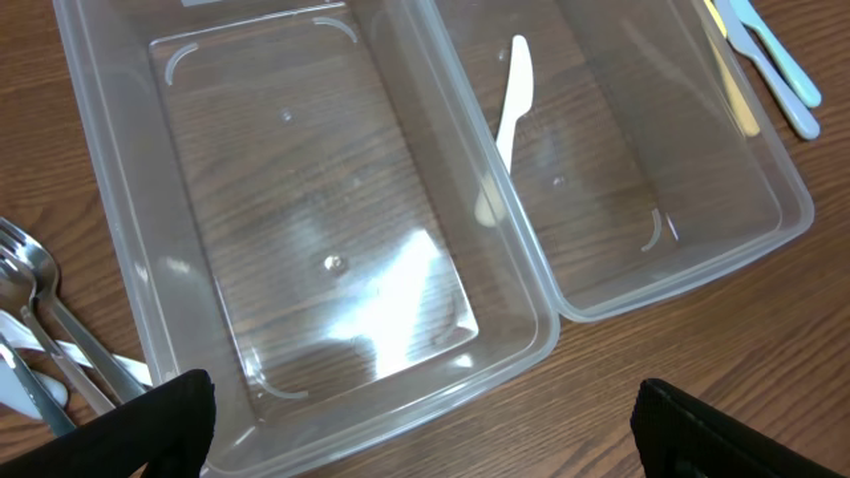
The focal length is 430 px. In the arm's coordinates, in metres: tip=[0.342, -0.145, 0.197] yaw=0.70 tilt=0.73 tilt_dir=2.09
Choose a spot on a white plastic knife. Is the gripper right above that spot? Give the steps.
White plastic knife: at (492, 211)
Spot straight below the gripper: (376, 367)
Gap right in the image: about 0.054 m
Gap up in the image: about 0.084 m
Image right, in the arm's axes = (cos(yaw), sin(yaw)) = (cos(0.70), sin(0.70)) = (0.765, 0.644)
Image up, in the arm's axes = (-sin(yaw), cos(yaw)) = (-0.644, 0.765)
Move = gap right * image right + gap up * image up = 0.054 * (0.765, 0.644) + 0.084 * (-0.644, 0.765) = (-0.013, 0.099) m
Target = tip + move = (0.342, -0.145) + (-0.013, 0.099) = (0.329, -0.046) m
Distance to move = sqrt((-0.013)^2 + 0.099^2) = 0.100 m
Lined up (within 0.02 m)? 0.100 >= 0.02, so no
